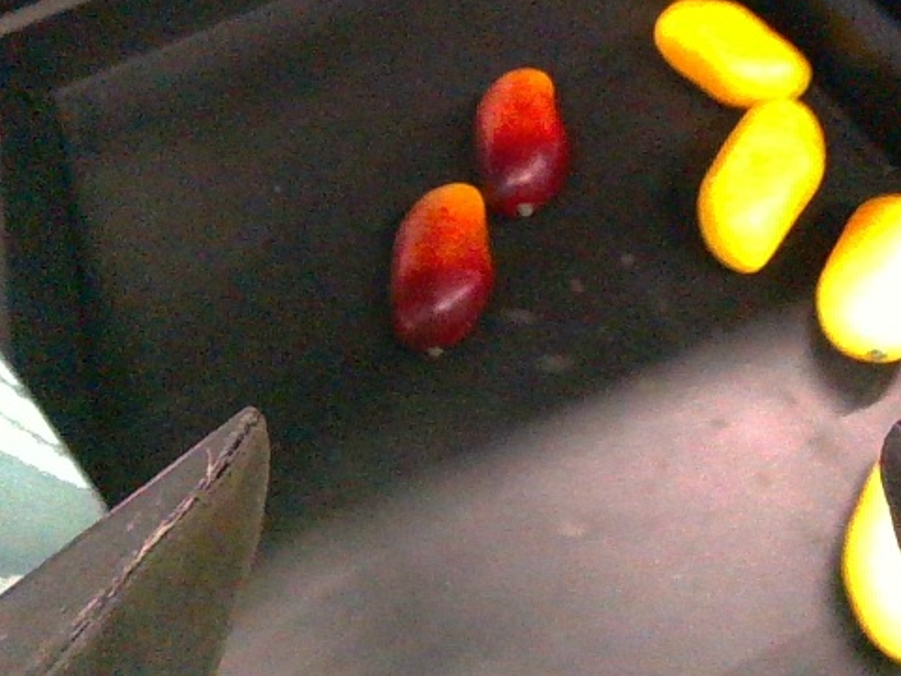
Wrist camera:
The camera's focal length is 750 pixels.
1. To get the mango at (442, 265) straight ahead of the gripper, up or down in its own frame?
down
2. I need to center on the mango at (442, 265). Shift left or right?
left
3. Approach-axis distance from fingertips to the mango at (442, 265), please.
0.331 m
